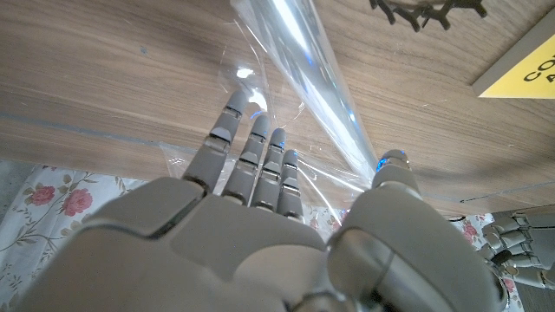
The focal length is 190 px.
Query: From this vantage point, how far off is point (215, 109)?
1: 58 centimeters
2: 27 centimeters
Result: 2
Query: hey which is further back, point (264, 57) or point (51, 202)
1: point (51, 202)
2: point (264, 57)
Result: 1
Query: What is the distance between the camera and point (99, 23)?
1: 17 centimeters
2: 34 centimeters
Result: 1
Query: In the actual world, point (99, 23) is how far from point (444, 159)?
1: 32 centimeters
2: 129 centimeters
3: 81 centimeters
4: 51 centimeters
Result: 4
